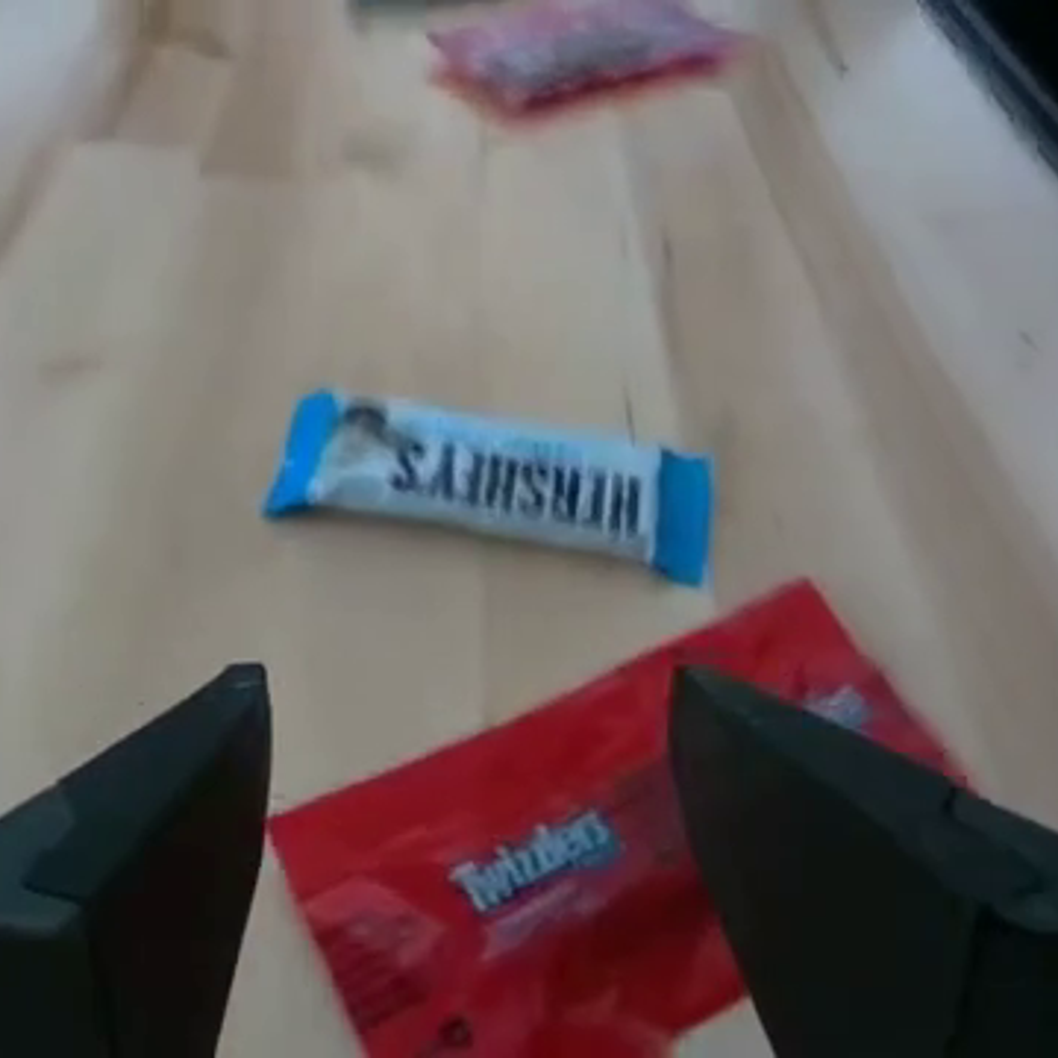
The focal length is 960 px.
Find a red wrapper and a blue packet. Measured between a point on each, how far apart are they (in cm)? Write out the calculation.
Red wrapper: pixel (492, 880), depth ≈ 14.4 cm
Blue packet: pixel (389, 456), depth ≈ 19.9 cm
Difference across the image ≈ 7.0 cm
Depth difference = 19.9 - 14.4 = 5.5 cm
Total distance = sqrt(difference across the image^2 + depth difference^2) = sqrt(7.0^2 + 5.5^2) = 8.9 cm
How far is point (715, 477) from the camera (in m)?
0.211
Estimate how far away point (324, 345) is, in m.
0.240
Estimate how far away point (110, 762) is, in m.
0.079
